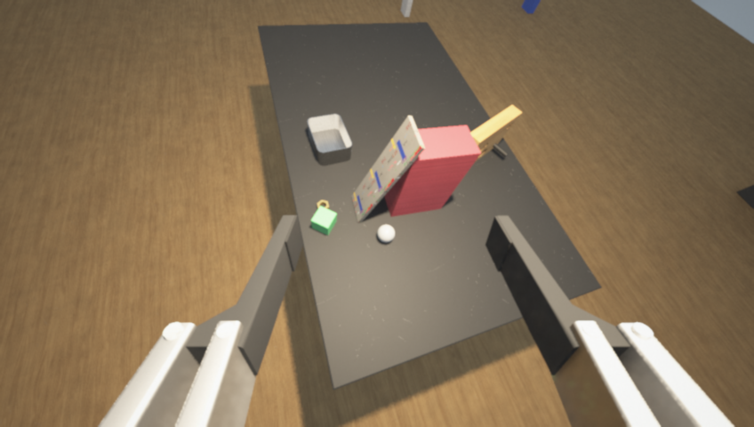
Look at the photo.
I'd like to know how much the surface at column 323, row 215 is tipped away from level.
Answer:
0°
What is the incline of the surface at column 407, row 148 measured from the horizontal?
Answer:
71°
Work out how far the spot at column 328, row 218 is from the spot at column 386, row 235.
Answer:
10.2 centimetres
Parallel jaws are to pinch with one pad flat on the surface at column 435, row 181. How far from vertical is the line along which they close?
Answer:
90°
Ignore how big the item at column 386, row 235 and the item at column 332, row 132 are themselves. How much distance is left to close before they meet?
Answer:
16.6 centimetres
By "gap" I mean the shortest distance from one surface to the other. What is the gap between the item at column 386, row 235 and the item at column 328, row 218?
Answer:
7.6 centimetres
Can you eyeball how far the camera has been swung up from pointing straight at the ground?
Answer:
29°
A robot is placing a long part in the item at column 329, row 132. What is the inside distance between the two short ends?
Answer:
9.0 centimetres
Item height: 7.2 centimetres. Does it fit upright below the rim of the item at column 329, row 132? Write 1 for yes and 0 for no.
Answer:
0
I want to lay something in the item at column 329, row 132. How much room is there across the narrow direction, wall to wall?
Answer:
6.6 centimetres
